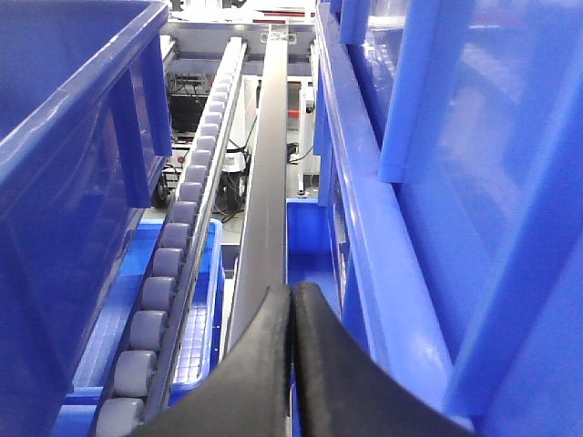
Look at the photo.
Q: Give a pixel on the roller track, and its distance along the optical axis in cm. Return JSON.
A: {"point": [174, 264], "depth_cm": 41.0}
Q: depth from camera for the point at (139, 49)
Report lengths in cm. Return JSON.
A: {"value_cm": 36.5}
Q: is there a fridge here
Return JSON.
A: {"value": false}
